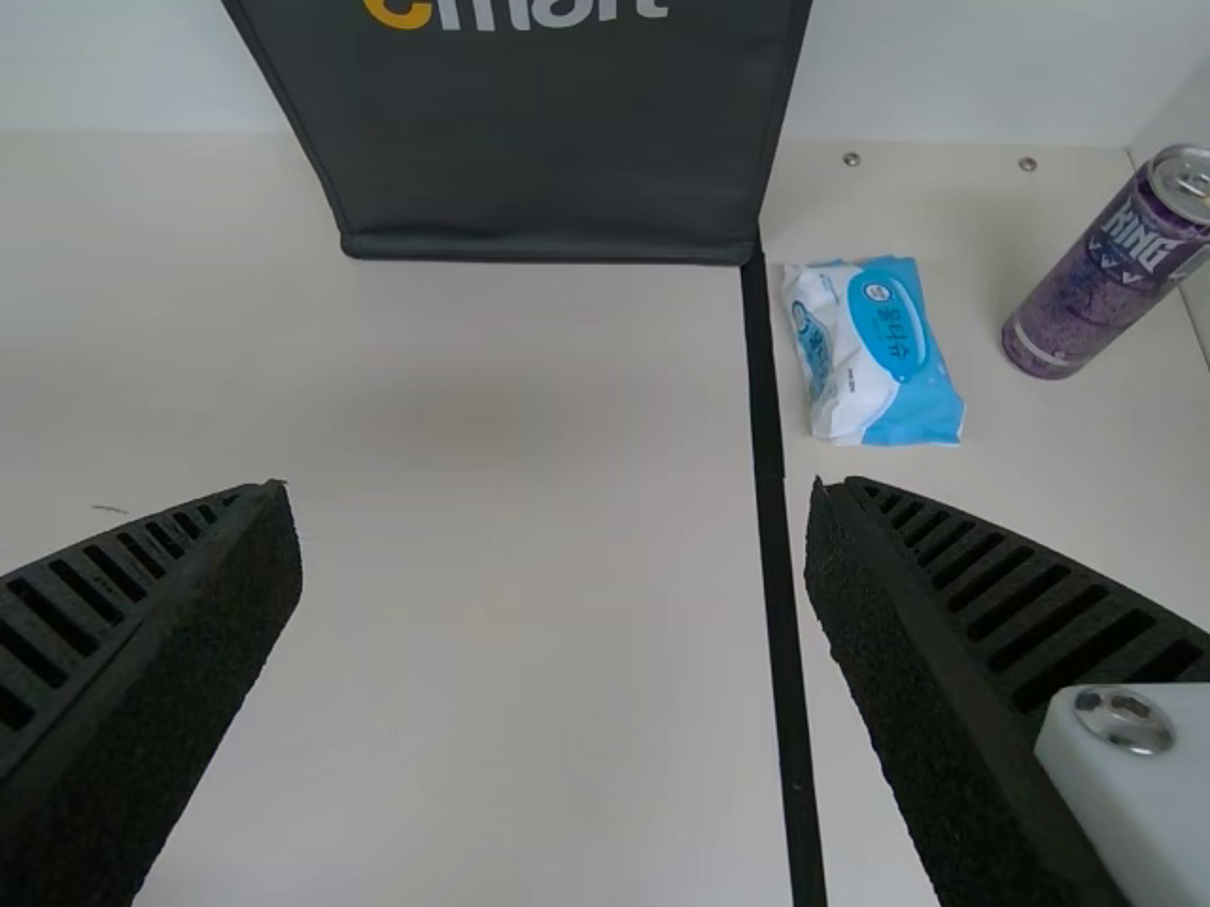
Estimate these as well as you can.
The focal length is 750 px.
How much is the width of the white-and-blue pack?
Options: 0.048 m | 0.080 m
0.080 m
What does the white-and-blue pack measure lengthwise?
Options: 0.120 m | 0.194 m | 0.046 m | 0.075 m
0.120 m
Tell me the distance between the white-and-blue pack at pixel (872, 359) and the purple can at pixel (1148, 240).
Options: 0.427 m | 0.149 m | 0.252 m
0.149 m
